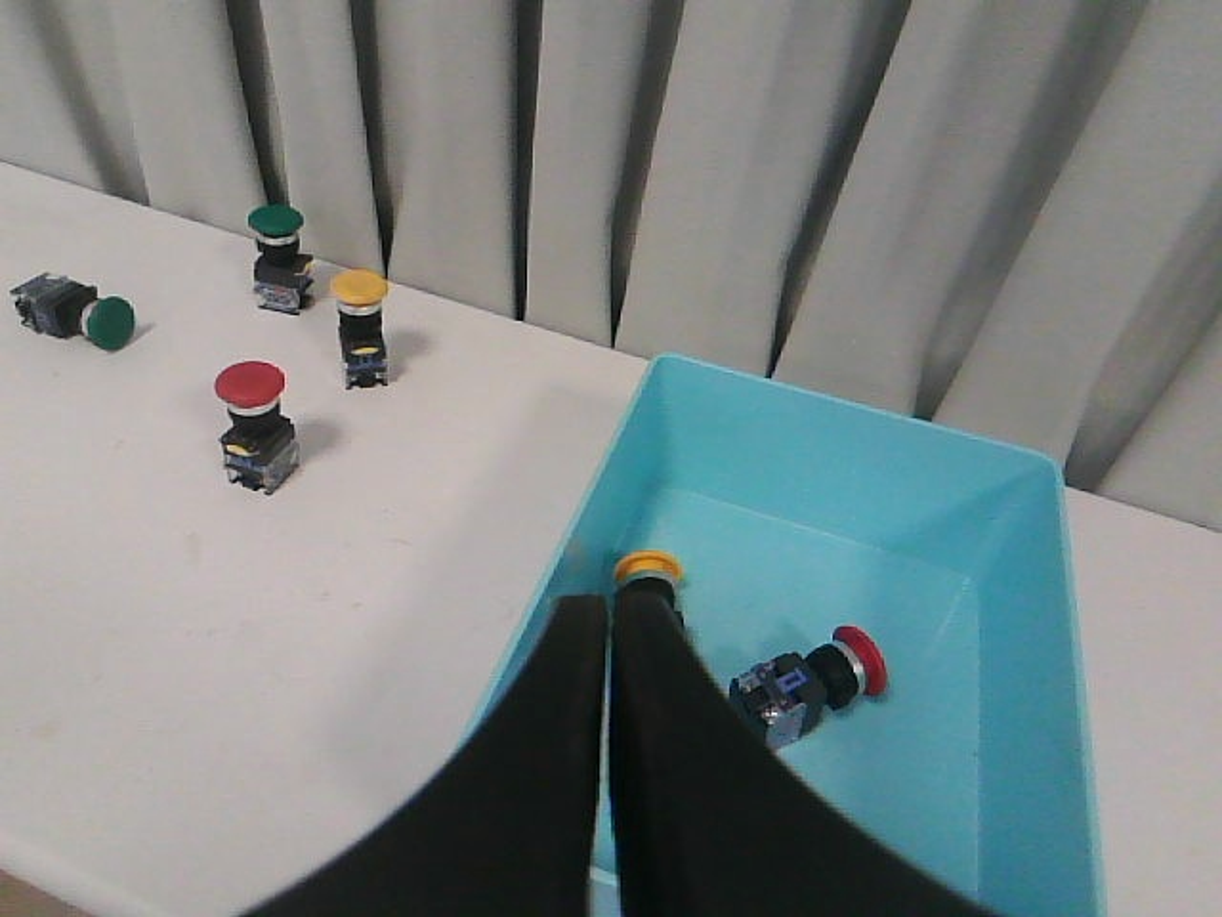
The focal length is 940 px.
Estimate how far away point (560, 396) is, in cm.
70.1
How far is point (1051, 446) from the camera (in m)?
0.68
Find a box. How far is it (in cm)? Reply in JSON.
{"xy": [993, 526], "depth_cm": 57.4}
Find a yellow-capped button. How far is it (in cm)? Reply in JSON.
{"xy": [648, 575], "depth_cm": 52.0}
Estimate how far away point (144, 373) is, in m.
0.66
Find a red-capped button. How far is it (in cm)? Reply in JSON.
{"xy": [820, 677], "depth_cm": 48.6}
